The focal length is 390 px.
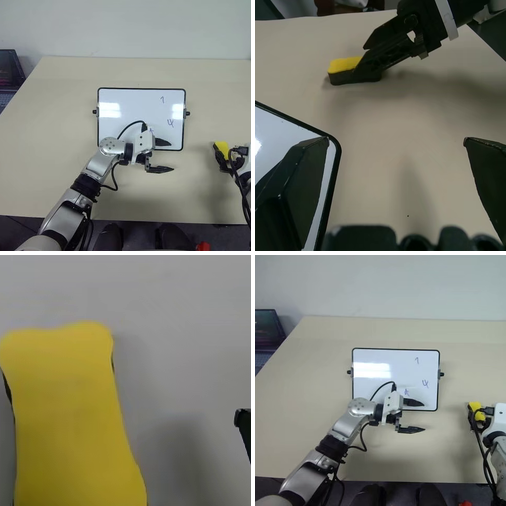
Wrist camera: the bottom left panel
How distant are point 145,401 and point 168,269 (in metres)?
0.07

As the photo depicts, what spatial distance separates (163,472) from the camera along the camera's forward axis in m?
0.12

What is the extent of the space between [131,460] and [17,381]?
0.04 metres

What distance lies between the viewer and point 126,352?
139mm

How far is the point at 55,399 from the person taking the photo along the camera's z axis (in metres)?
0.11

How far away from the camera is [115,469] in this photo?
9.9 cm

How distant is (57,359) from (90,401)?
0.059ft

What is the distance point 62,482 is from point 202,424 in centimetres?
5.0

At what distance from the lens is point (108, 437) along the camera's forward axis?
0.341 feet

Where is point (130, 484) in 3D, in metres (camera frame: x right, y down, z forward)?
(0.001, 0.026, 0.097)

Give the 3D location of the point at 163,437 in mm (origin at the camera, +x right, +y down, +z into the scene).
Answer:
(11, 18, 122)

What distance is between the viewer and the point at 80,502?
0.09 meters

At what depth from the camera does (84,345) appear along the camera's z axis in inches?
4.77

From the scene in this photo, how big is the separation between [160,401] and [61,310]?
2.08 inches

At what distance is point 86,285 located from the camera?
0.516 ft

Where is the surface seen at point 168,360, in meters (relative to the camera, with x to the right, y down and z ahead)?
(0.014, -0.007, 0.138)

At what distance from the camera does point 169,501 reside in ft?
0.37
